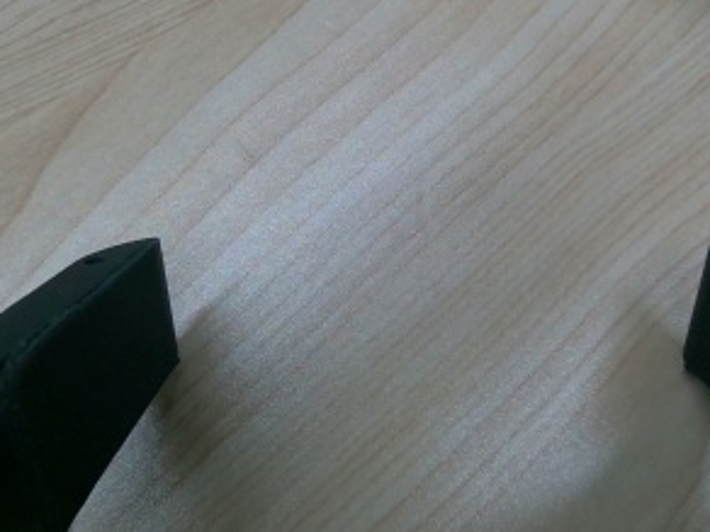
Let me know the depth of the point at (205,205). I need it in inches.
Maybe 4.3 inches.
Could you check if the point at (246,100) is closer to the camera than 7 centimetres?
no
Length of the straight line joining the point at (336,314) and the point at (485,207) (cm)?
They're about 3.7 centimetres apart.
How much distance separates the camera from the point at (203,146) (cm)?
Around 11.6 centimetres.
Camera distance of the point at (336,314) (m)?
Maybe 0.100 metres.
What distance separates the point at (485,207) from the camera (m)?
Roughly 0.106 metres from the viewpoint.
